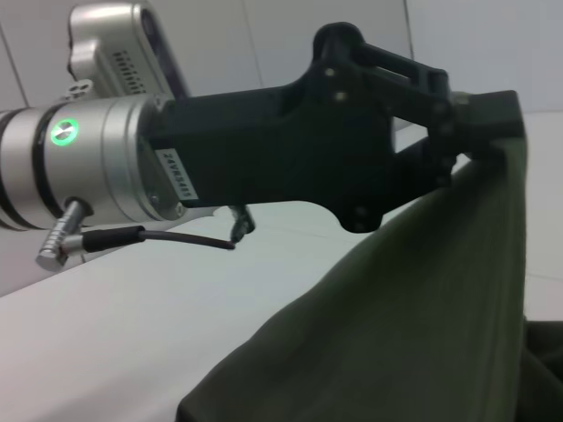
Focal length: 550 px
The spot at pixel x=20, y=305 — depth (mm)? 715 millimetres
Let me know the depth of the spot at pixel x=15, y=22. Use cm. 74.4 centimetres
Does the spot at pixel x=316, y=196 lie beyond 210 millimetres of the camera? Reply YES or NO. YES
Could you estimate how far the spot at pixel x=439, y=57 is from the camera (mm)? 1151 millimetres
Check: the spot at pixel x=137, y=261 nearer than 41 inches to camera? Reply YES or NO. YES
